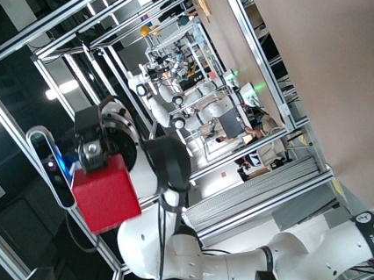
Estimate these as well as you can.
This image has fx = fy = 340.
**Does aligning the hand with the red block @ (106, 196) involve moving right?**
no

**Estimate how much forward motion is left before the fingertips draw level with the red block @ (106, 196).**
Still 9.3in.

